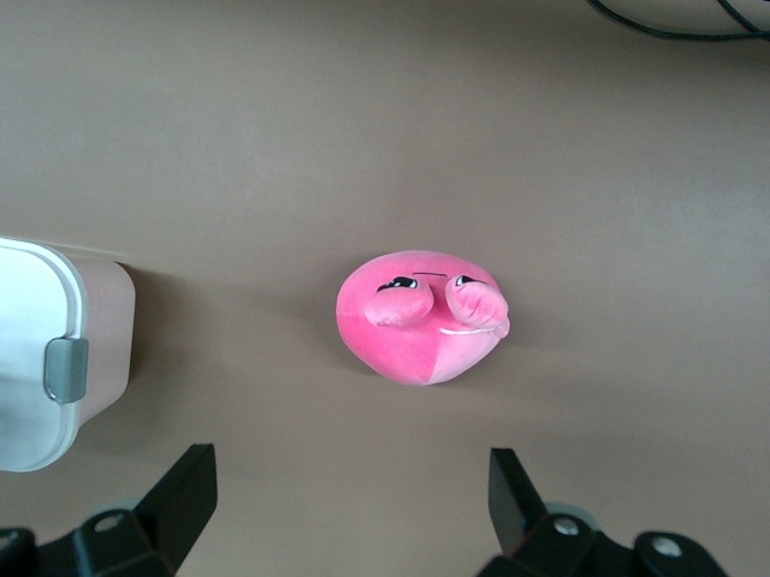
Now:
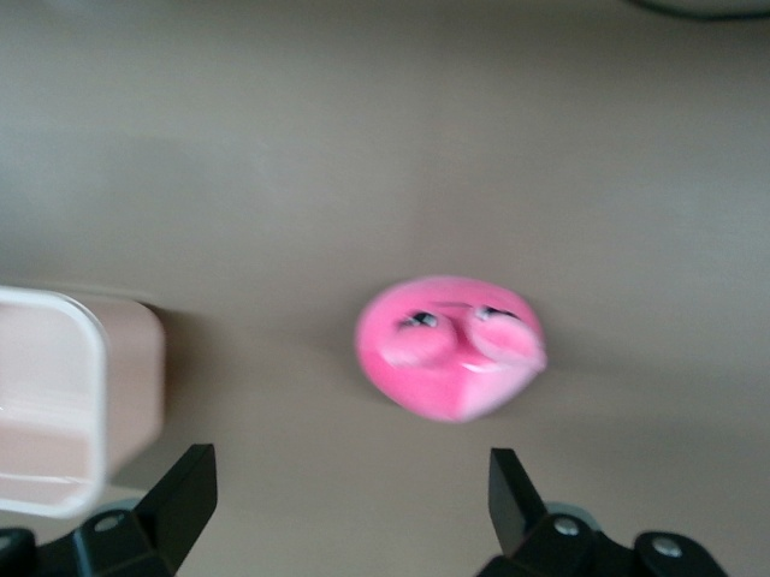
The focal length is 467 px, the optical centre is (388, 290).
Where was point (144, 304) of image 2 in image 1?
[119, 264]
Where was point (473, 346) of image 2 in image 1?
[448, 310]
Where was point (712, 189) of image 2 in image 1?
[662, 187]
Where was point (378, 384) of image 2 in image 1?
[353, 347]
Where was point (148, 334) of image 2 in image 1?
[123, 295]
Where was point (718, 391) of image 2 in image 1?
[656, 369]
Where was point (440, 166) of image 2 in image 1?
[421, 148]
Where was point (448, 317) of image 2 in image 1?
[426, 282]
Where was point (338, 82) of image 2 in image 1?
[328, 59]
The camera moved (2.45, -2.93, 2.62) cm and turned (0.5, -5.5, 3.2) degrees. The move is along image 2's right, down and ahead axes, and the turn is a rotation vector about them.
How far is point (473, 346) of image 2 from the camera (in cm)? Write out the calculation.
In image 1: (448, 310)
Lens distortion: small
Corrected for the turn = (448, 310) rotated by (-0.5, 5.5, -3.2) degrees = (495, 310)
Shift in y = 310 - 346 = -36 px
Pixels from centre = 310 - 290 = 20 px
Depth = (focal length * move down - pixels from centre * move ahead) / shift = (467 * (-2.93) - 20 * 2.62) / (-36) = (-1368.31 - 52.4) / (-36) = -1420.71 / (-36) = 39.5 cm
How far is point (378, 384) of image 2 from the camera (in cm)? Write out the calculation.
In image 1: (353, 347)
Lens distortion: small
Corrected for the turn = (353, 347) rotated by (-0.5, 5.5, -3.2) degrees = (401, 352)
Shift in y = 352 - 384 = -32 px
Pixels from centre = 352 - 290 = 62 px
Depth = (focal length * move down - pixels from centre * move ahead) / shift = (467 * (-2.93) - 62 * 2.62) / (-32) = (-1368.31 - 162.44) / (-32) = -1530.75 / (-32) = 47.8 cm
